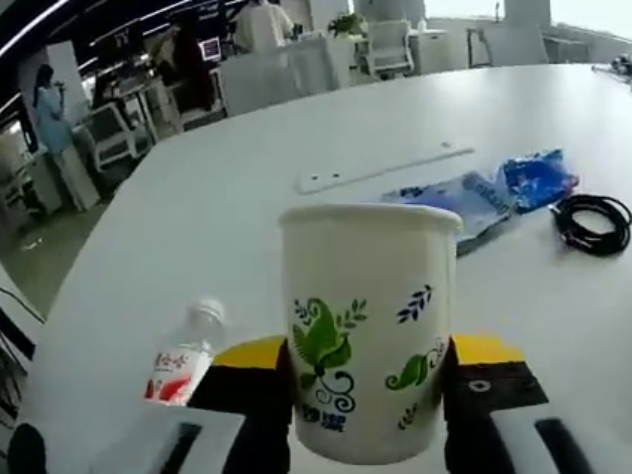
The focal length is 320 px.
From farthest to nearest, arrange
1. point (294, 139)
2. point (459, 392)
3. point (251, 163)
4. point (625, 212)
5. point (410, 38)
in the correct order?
point (410, 38)
point (294, 139)
point (251, 163)
point (625, 212)
point (459, 392)

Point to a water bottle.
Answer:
(184,371)

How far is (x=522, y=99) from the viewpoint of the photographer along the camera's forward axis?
63.1cm

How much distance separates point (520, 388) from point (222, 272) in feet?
1.122

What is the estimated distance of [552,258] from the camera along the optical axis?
25.7cm

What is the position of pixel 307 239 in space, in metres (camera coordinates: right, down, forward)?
(-0.002, 0.001, 0.086)

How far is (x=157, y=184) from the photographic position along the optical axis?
2.129 ft

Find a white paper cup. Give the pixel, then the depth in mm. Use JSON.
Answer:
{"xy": [368, 331], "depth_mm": 79}

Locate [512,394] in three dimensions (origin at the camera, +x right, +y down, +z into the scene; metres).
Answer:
(0.049, 0.044, 0.065)

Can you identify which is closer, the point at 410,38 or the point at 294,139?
the point at 294,139

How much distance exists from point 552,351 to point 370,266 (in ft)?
0.728

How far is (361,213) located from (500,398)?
0.204 feet

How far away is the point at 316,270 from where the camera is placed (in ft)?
0.276

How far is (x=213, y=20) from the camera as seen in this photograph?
2676 millimetres

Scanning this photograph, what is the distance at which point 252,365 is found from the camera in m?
0.095

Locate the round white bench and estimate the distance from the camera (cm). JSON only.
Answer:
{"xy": [239, 151], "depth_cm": 67.7}

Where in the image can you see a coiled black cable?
[592,224]

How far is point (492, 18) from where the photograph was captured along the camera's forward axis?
90.69 inches

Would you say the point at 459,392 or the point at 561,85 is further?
the point at 561,85

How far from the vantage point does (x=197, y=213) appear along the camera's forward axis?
49.2 centimetres

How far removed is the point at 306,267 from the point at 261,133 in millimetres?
725
